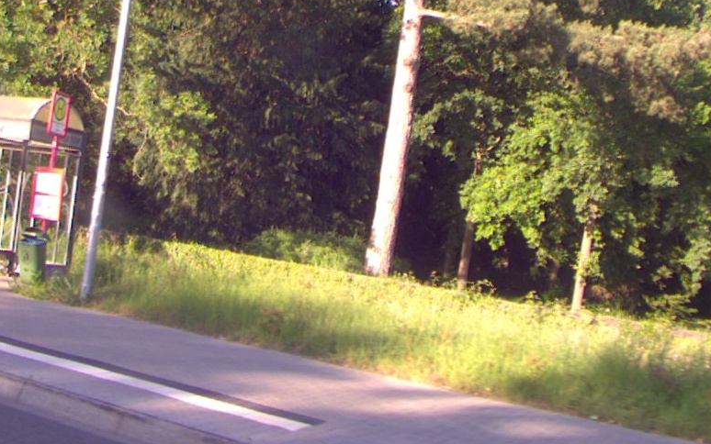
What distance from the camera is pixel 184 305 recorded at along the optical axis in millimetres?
12068

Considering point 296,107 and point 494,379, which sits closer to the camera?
point 494,379

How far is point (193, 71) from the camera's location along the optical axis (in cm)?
3745

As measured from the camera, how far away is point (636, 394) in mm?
10101

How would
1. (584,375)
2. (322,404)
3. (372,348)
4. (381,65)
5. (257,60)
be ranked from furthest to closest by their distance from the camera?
(381,65) → (257,60) → (372,348) → (584,375) → (322,404)

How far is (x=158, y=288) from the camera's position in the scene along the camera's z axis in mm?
13153

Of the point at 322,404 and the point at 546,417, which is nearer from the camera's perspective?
the point at 322,404

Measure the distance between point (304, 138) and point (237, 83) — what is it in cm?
368

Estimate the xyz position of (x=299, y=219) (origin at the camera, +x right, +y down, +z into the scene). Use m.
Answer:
(-2.45, -0.11, 38.78)

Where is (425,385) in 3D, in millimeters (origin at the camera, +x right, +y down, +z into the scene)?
(750, 1767, 10407)

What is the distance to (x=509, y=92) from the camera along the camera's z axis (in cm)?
4333

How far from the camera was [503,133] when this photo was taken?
129 ft

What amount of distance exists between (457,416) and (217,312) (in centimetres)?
448

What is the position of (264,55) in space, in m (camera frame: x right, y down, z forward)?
(-4.08, -7.06, 39.71)

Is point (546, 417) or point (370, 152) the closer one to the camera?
point (546, 417)

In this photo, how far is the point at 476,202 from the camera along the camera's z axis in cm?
3698

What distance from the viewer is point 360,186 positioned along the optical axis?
4133cm

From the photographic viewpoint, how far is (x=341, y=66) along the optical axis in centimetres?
4333

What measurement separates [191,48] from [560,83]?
1626cm

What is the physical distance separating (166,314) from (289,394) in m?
4.10

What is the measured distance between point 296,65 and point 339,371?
1253 inches

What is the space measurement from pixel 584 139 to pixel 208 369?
27.3 meters

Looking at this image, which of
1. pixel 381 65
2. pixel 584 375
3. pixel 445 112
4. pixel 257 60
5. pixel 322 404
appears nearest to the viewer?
pixel 322 404
